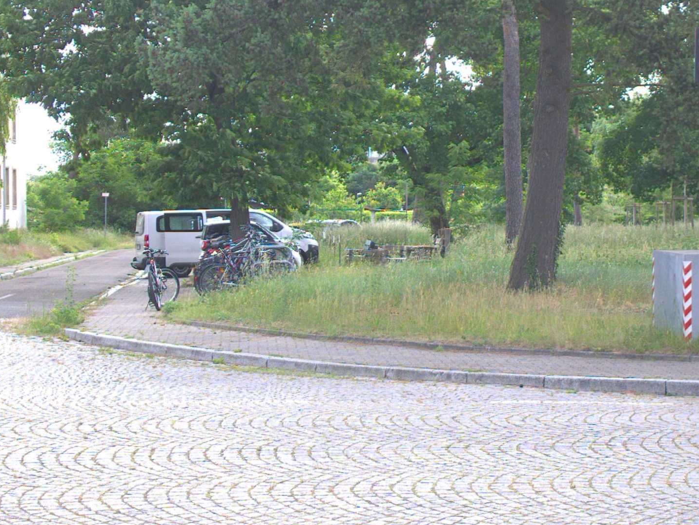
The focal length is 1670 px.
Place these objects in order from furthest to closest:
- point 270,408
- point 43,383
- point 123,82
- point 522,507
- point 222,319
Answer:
point 123,82 → point 222,319 → point 43,383 → point 270,408 → point 522,507

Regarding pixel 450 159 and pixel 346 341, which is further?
pixel 450 159

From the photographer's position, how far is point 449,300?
22.9 meters

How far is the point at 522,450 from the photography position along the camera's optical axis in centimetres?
1088

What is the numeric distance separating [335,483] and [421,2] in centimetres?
1267

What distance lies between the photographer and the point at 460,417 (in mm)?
12697

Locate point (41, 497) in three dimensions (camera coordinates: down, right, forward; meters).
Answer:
(1.27, -1.68, 9.12)

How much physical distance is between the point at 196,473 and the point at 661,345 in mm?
8717

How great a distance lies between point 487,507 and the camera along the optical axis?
8834 millimetres

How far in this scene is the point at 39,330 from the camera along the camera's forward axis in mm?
23765

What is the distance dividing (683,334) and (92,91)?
20.7m

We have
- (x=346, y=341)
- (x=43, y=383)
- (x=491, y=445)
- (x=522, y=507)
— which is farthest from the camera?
(x=346, y=341)

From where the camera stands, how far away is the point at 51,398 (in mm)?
14532

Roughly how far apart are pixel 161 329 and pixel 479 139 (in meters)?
42.2

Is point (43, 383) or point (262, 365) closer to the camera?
point (43, 383)

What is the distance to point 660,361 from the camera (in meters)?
17.2

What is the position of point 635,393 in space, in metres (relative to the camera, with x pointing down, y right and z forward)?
(1.21, 2.66, 15.54)

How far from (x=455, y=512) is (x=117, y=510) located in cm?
177

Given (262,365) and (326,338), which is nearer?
(262,365)

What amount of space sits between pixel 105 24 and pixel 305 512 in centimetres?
3256

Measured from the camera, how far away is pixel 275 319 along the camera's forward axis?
22.0 m

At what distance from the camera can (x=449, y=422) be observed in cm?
1232

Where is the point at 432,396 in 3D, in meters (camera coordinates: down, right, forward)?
(1.15, 0.72, 14.53)
